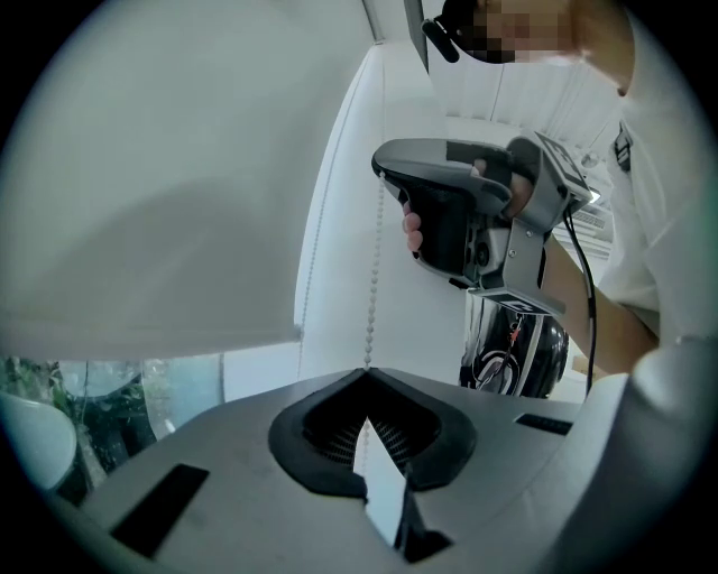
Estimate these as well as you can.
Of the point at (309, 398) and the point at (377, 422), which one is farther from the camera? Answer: the point at (377, 422)
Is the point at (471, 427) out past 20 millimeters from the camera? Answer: yes
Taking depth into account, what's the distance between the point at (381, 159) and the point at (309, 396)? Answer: 175 millimeters
